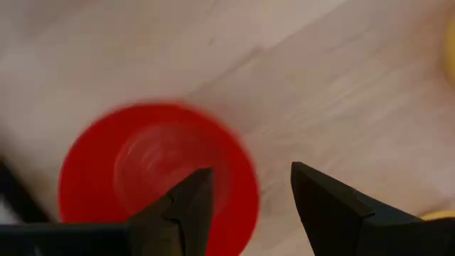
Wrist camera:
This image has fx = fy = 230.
sideways + vertical offset from gripper axis to the empty red bowl at x=153, y=171
I need it in metres. A rough figure will do.
left: 0.07 and down: 0.03
Would a 0.1 meters advance of the TCP along its approach vector fall short of the empty red bowl at x=153, y=171? Return a boolean.
False
